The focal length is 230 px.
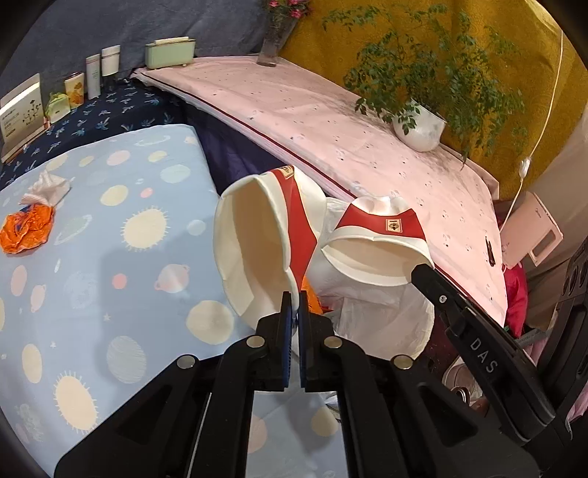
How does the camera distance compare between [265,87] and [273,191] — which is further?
[265,87]

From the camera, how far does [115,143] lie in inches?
12.43

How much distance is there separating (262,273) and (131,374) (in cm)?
17.3

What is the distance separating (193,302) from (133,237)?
0.382 ft

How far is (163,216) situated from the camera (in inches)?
10.12

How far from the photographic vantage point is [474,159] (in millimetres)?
632

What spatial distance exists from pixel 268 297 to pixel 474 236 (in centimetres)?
51.2

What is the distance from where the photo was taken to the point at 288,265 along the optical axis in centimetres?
11.8

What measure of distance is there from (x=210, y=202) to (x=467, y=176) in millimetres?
846

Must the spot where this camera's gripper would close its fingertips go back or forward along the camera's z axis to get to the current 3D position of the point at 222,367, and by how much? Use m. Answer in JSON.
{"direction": "back", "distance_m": 0.068}

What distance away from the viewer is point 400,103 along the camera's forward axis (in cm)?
51.8

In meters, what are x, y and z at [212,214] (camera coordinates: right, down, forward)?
(-0.108, -0.032, 0.281)

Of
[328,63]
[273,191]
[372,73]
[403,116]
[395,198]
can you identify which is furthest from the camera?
[328,63]

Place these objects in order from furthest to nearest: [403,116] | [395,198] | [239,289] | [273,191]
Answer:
[403,116] > [395,198] > [239,289] > [273,191]

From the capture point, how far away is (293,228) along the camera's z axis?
0.421 ft

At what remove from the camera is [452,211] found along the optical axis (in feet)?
1.41

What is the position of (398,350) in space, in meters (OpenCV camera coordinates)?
(0.139, 0.150, 0.253)

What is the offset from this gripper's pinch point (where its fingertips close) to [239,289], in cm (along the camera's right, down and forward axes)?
(-3.6, -0.1, 1.4)

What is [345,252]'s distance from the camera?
0.17 m

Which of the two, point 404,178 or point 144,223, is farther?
point 404,178

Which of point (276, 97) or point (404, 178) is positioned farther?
point (276, 97)

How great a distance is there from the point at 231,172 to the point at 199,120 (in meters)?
0.23

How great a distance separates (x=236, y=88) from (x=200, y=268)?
54.4 centimetres

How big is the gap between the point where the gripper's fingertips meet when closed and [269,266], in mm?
24

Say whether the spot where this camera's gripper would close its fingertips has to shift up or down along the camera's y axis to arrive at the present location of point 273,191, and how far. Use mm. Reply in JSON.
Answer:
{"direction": "up", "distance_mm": 61}

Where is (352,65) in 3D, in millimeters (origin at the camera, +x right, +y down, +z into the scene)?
(253, -755, 746)

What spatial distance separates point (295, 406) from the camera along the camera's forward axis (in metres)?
0.17
